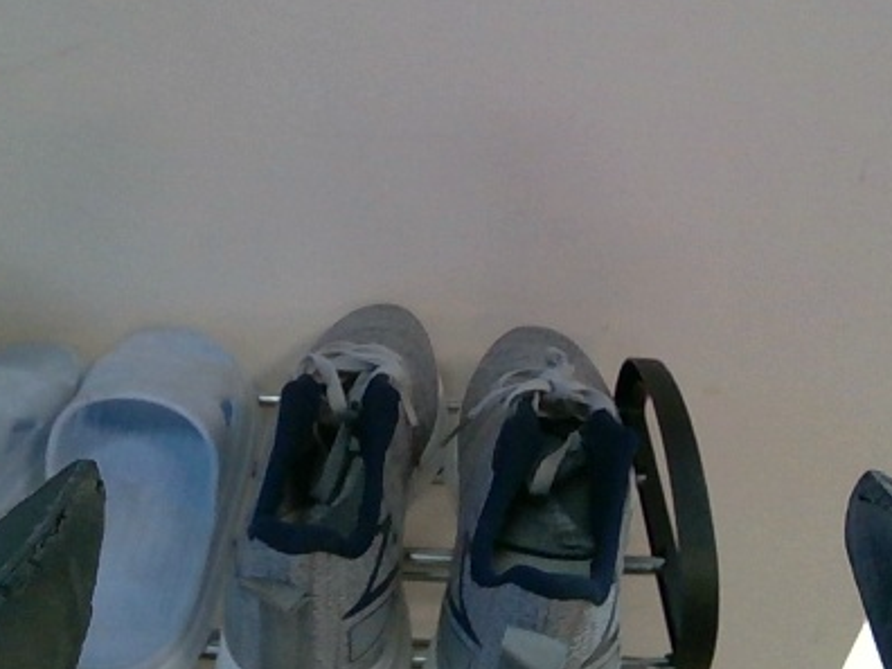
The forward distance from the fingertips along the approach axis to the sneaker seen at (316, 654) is 15.8 cm.
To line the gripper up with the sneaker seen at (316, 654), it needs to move 4.3 cm to the left.
